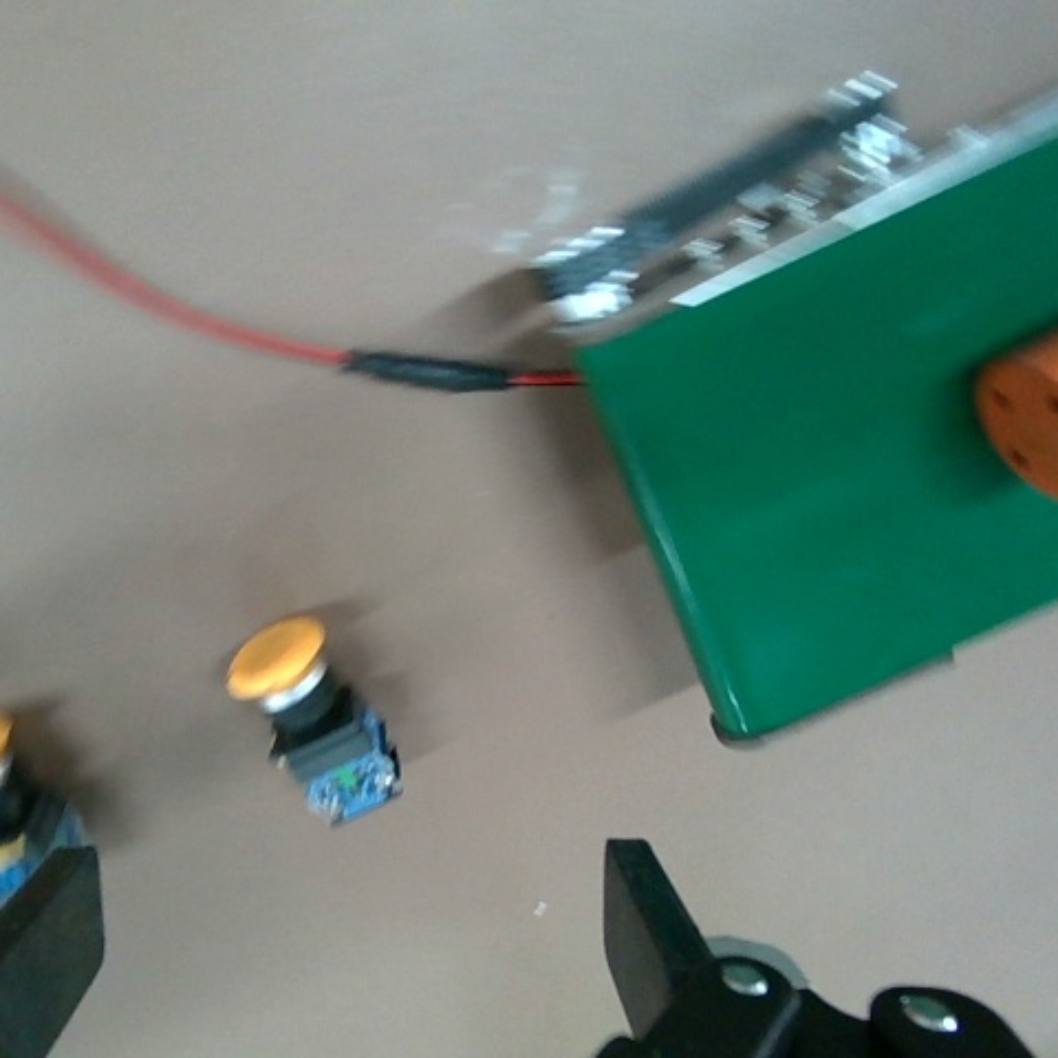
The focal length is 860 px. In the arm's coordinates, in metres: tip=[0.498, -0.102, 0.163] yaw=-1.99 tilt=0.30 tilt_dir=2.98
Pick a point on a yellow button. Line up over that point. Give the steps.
Yellow button: pixel (281, 655)
Going straight down, the gripper lands at: (347, 534)
Gap right in the image ≈ -0.026 m
Gap up in the image ≈ -0.036 m
Image right, in the arm's axes = (cos(yaw), sin(yaw)) = (cos(-1.99), sin(-1.99)) = (-0.407, -0.913)
Image up, in the arm's axes = (-sin(yaw), cos(yaw)) = (0.913, -0.407)
Move = gap right * image right + gap up * image up = -0.026 * (-0.407, -0.913) + (-0.036) * (0.913, -0.407) = (-0.022, 0.038) m
Target = tip + move = (0.498, -0.102) + (-0.022, 0.038) = (0.476, -0.064) m
Distance to move = sqrt((-0.022)^2 + 0.038^2) = 0.044 m
Lined up already (within 0.02 m)? 0.044 >= 0.02, so no
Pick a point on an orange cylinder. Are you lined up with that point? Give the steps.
Orange cylinder: pixel (1045, 397)
Going straight down, the gripper lands at: (347, 534)
Gap right in the image ≈ 0.192 m
Gap up in the image ≈ 0.065 m
Image right, in the arm's axes = (cos(yaw), sin(yaw)) = (cos(-1.99), sin(-1.99)) = (-0.407, -0.913)
Image up, in the arm's axes = (-sin(yaw), cos(yaw)) = (0.913, -0.407)
Move = gap right * image right + gap up * image up = 0.192 * (-0.407, -0.913) + 0.065 * (0.913, -0.407) = (-0.019, -0.202) m
Target = tip + move = (0.498, -0.102) + (-0.019, -0.202) = (0.479, -0.304) m
Distance to move = sqrt((-0.019)^2 + (-0.202)^2) = 0.203 m
Lined up (within 0.02 m)? 0.203 >= 0.02, so no
